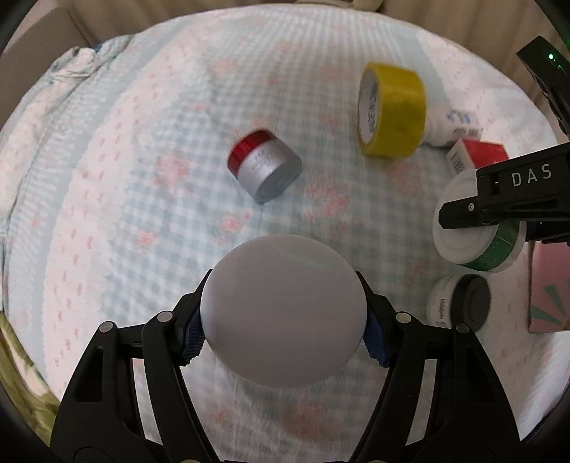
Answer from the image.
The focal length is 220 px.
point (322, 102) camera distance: 22 centimeters
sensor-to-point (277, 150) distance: 16 centimeters
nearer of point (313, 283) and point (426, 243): Point (313, 283)
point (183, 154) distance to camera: 20 centimeters
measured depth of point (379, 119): 15 centimeters
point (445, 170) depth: 19 centimeters
